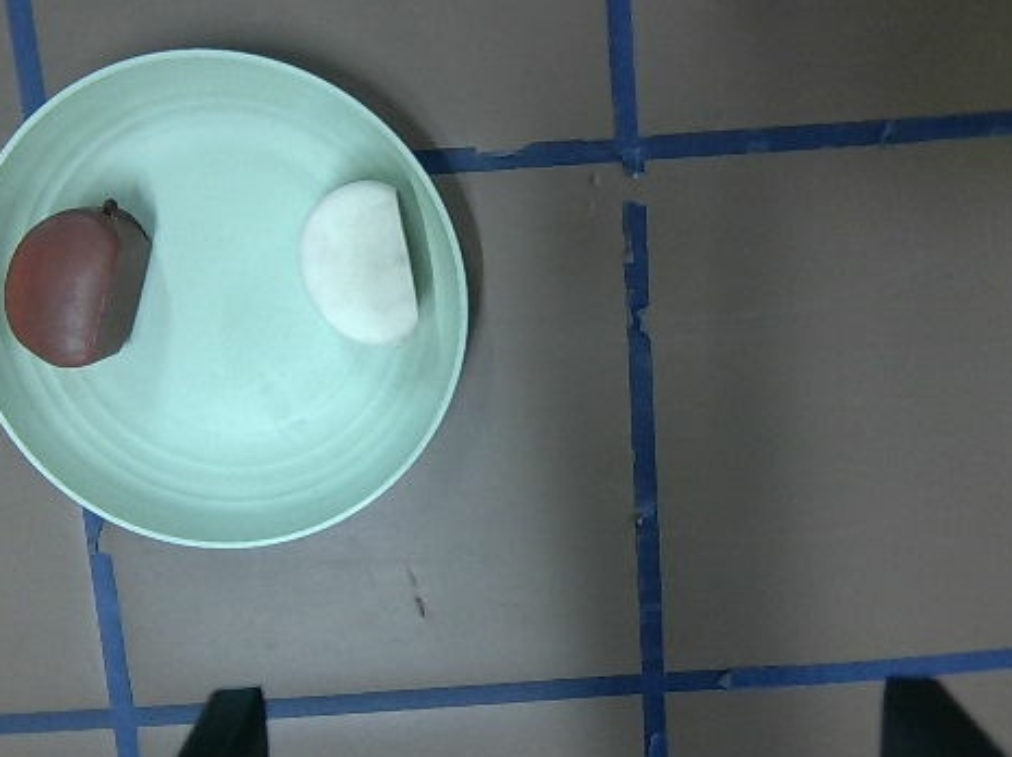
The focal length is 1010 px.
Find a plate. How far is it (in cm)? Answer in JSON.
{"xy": [238, 427], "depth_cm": 43.3}
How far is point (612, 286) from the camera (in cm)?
42.8
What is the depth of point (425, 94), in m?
0.413
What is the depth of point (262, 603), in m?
0.452
